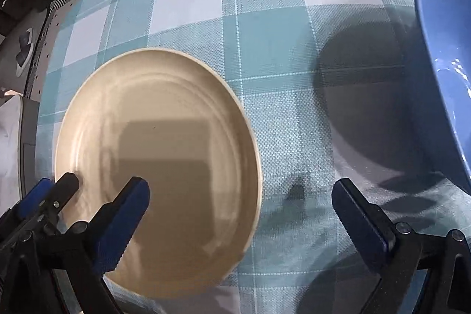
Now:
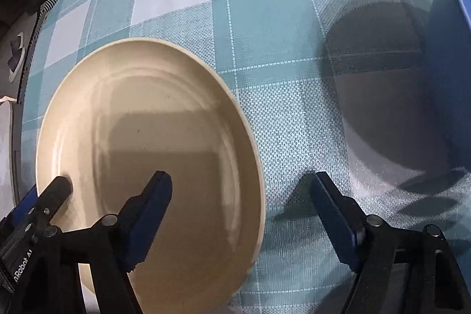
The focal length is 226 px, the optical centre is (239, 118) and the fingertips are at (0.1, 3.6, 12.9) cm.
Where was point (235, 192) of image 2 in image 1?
[236, 187]
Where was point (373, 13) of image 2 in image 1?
[364, 31]
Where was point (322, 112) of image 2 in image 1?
[313, 118]
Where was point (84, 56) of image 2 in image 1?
[105, 60]
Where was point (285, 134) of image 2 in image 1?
[281, 135]
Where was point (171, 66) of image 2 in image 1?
[186, 73]
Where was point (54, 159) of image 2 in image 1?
[73, 154]
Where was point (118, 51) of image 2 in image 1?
[138, 58]
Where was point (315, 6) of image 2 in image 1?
[312, 25]
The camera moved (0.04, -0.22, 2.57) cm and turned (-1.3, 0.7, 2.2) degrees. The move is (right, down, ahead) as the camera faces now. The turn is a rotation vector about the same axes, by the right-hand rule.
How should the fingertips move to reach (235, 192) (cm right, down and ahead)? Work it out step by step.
In image 1: (236, 187)
Lens distortion: too large to triangulate
Depth: about 12.7 cm
Right of the camera: about -0.3 cm
Down from the camera: about 4.3 cm
From the fingertips = (right, down, depth) - fingertips = (-0.3, 4.3, 12.7) - (0.1, 3.6, 12.9) = (-0.4, 0.7, -0.2) cm
Between the fingers? yes
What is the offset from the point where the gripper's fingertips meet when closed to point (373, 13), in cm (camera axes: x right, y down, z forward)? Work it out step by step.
In image 1: (364, 31)
Lens distortion: too large to triangulate
Depth: about 13.0 cm
Right of the camera: about 9.8 cm
Down from the camera: about -7.7 cm
From the fingertips = (right, down, depth) - fingertips = (9.8, -7.7, 13.0) - (0.1, 3.6, 12.9) = (9.7, -11.3, 0.1) cm
Between the fingers? no
